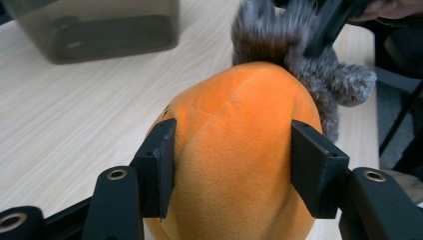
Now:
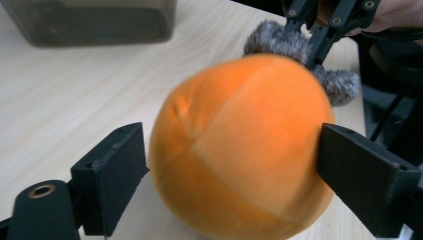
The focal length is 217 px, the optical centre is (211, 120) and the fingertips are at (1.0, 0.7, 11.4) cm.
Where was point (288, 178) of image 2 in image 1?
[260, 200]
